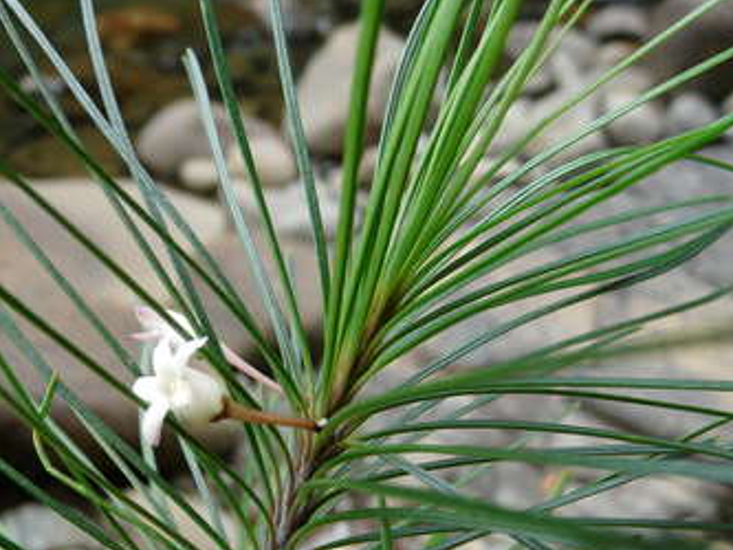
[request] Give me the depth of the brown rock at pixel (31,289).
[reply] 3.7 ft
